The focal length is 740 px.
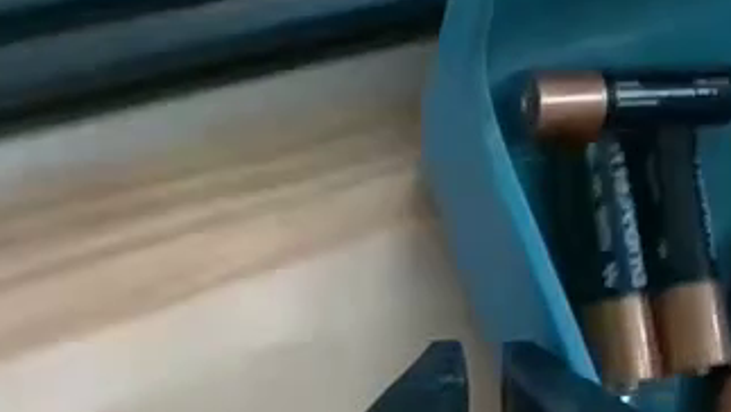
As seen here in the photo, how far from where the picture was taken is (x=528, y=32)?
147 millimetres

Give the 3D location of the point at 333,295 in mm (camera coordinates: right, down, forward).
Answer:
(-6, 17, 140)

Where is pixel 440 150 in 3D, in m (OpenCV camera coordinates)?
(0.014, -0.010, 0.135)

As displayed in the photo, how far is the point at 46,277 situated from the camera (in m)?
0.13

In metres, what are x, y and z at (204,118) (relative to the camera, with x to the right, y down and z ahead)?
(-0.030, -0.016, 0.144)

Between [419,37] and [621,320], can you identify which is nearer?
[621,320]

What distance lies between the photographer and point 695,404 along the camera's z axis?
138 millimetres

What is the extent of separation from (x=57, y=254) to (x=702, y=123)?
125 mm

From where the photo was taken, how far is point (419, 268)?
0.14 meters

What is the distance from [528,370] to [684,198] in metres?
0.07

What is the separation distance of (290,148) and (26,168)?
0.154ft

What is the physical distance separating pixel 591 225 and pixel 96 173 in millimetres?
91

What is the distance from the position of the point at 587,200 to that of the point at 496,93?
2.9 cm

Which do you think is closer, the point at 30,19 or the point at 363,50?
the point at 30,19

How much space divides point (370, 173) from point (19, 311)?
0.07 meters

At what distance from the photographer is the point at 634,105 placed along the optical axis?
13.7 centimetres

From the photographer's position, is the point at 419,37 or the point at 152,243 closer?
the point at 152,243

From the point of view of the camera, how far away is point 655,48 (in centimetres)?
15.4

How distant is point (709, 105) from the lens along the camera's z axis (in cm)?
14.1

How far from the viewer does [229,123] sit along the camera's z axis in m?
0.14

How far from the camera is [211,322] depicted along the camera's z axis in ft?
0.44
